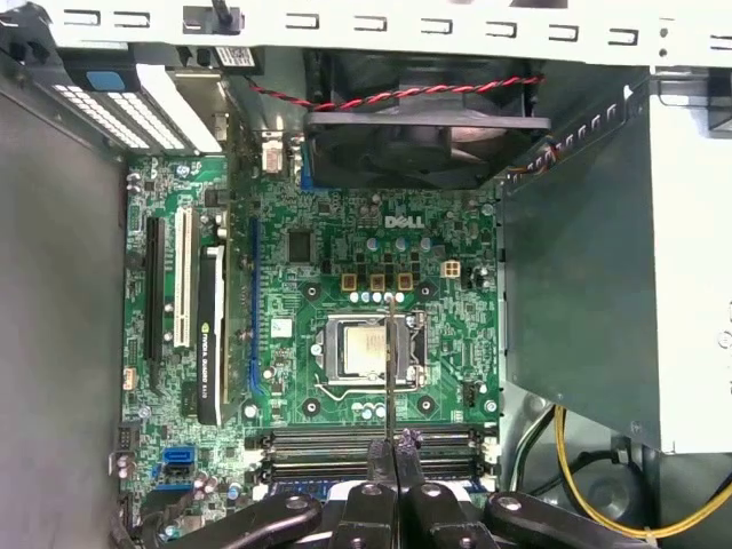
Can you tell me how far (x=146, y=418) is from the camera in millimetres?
284

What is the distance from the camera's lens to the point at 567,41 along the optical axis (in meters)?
0.153

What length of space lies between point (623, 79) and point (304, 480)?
0.272 m

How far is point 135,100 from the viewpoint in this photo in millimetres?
214

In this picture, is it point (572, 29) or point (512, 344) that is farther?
point (512, 344)

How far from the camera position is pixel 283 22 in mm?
145

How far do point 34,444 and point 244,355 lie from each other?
103mm

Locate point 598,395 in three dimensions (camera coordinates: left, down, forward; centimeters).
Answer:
(-10.6, 5.2, 20.3)

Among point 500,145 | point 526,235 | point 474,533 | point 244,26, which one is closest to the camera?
point 474,533

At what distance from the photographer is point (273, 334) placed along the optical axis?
0.293m

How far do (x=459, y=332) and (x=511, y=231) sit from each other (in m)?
0.076

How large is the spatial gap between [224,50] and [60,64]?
3.09 inches

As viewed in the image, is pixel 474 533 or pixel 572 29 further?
pixel 572 29

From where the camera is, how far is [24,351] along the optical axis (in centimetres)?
19.6

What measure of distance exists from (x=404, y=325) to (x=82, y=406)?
18.8 cm

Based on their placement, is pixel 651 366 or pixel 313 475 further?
pixel 313 475

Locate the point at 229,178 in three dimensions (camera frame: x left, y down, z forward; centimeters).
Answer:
(6.8, -5.1, 22.8)

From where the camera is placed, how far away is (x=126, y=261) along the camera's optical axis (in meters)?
0.286

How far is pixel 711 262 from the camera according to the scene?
168 millimetres

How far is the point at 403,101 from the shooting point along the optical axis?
0.523 ft

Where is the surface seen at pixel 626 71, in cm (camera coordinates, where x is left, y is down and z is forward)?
(-10.4, -8.3, 17.8)

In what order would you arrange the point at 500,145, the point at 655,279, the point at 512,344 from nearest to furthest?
1. the point at 655,279
2. the point at 500,145
3. the point at 512,344
